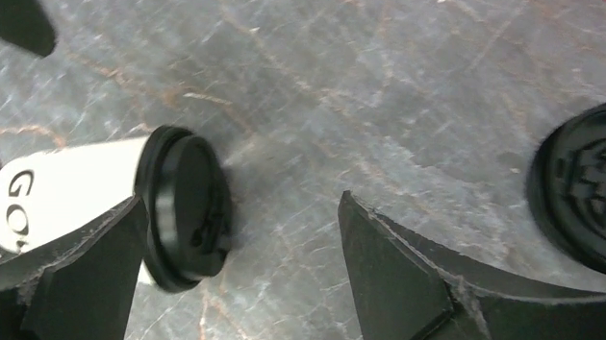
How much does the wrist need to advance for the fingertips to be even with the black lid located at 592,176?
0.05m
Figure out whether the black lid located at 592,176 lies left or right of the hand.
right
